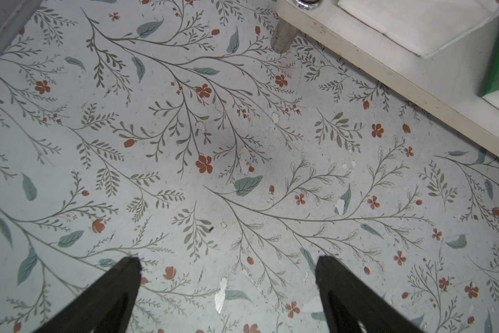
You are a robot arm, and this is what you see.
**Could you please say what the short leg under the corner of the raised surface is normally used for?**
Holding up the raised surface.

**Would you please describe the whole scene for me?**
The view looks down on a pale surface with a printed pattern of leafy branches and small reddish flowers. At the upper right is part of a white raised surface with a pale flat item on it and a bit of something green at the edge. Two dark gripper fingers reach in from the bottom.

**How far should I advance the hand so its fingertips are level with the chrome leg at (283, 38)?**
17.6 cm

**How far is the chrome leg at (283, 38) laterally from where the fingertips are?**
5.3 cm right

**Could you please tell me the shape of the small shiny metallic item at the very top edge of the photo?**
It looks rounded.

